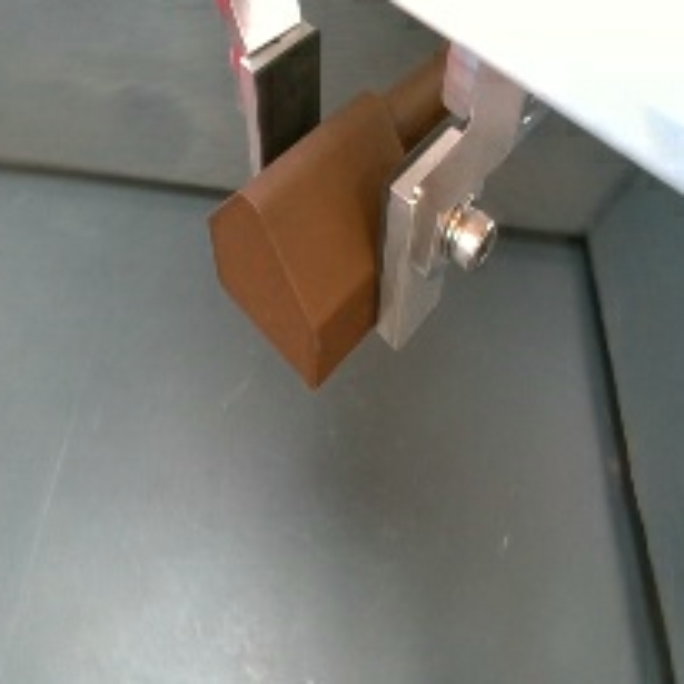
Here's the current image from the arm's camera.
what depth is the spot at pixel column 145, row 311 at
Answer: approximately 25.9 centimetres
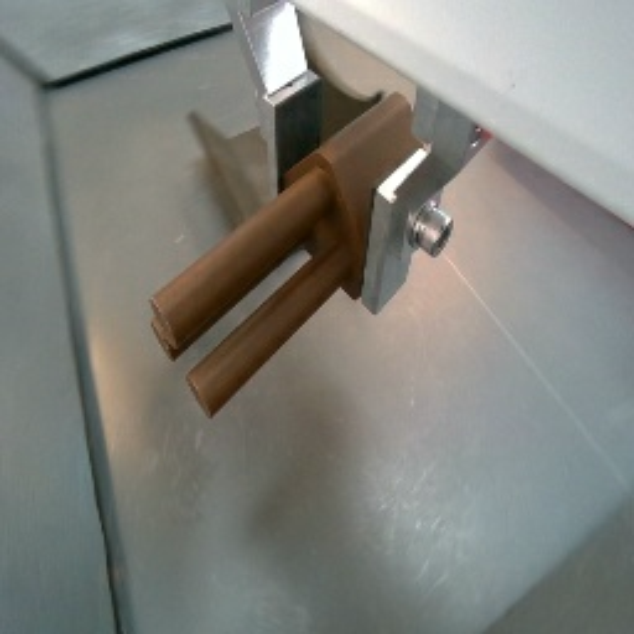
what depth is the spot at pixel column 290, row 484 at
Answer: approximately 20.9 centimetres
